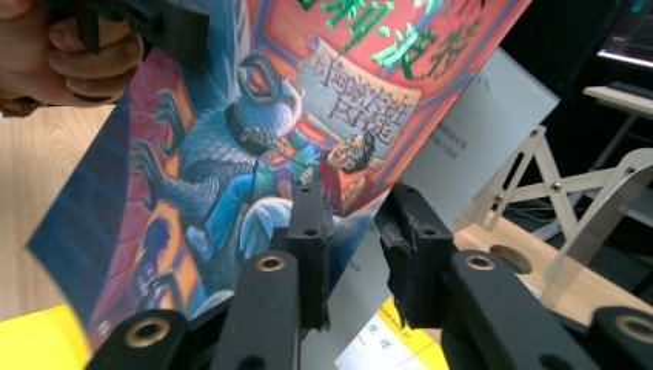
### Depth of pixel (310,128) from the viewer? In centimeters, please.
12.4 cm

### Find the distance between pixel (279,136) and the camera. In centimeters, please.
13.0 cm

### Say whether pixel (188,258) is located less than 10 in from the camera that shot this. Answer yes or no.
yes

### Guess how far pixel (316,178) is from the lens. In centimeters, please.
12.3 cm

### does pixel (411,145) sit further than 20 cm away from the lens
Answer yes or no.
no

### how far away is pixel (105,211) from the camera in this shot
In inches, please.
6.7 in

